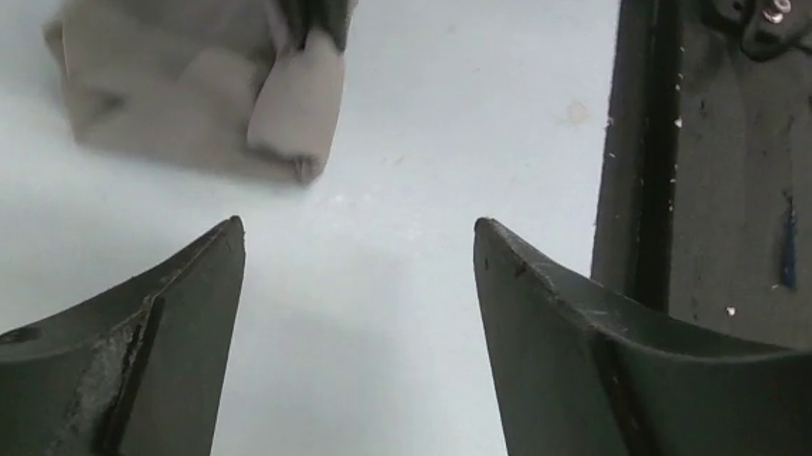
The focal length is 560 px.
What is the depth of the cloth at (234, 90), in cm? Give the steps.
Physical size ≈ 12.8 cm
Opposite edges: (60, 11), (332, 135)
Size in pixels = √((332 - 60)² + (135 - 11)²) = 299 px
Distance = focal length · physical size / size in pixels = 560 · 12.8 / 299 = 24.0 cm
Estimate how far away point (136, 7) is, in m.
0.241
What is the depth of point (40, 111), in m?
0.219
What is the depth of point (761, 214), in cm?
26.2
